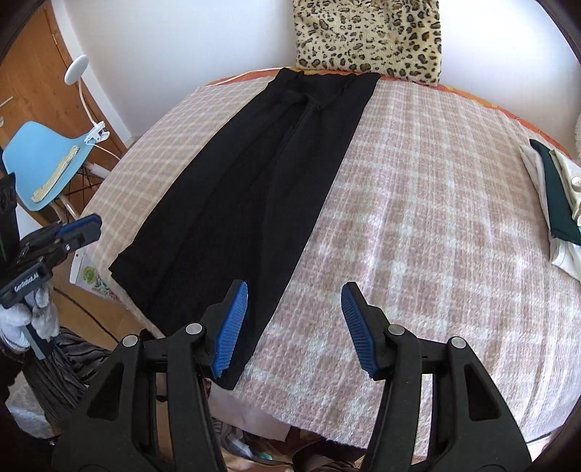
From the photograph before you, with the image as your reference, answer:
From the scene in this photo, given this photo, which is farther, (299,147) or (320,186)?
(299,147)

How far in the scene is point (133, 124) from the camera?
121.4 centimetres

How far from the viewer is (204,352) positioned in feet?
0.211

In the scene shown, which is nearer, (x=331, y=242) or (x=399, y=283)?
(x=399, y=283)

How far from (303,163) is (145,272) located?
23.2cm

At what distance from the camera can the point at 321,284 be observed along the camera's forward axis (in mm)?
186

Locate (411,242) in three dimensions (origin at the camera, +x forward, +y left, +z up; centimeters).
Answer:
(18.9, -11.2, -1.1)

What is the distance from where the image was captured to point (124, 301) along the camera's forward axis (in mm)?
217

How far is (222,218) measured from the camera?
243 mm

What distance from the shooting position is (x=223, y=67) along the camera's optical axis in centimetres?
65.0

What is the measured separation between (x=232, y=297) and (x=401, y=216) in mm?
181

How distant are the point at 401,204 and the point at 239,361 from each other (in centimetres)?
21.1

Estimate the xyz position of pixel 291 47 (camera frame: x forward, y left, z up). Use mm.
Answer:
(507, 1, 551)

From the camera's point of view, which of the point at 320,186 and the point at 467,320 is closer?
the point at 467,320

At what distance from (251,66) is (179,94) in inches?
18.72

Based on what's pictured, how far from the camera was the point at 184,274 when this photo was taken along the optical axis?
0.213 meters

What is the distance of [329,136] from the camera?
0.923ft
